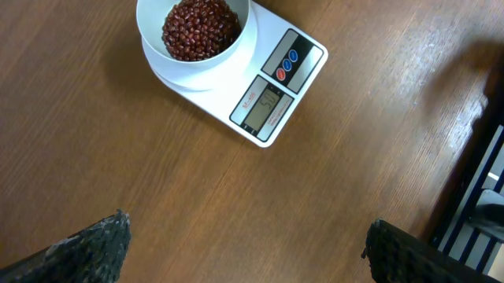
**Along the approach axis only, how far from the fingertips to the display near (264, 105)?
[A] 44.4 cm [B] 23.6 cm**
B

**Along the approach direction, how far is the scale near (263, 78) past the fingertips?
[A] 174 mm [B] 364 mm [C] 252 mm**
C

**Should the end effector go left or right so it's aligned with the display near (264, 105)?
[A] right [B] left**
A

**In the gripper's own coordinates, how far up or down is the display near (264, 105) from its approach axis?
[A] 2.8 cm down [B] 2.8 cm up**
A

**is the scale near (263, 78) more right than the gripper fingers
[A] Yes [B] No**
A

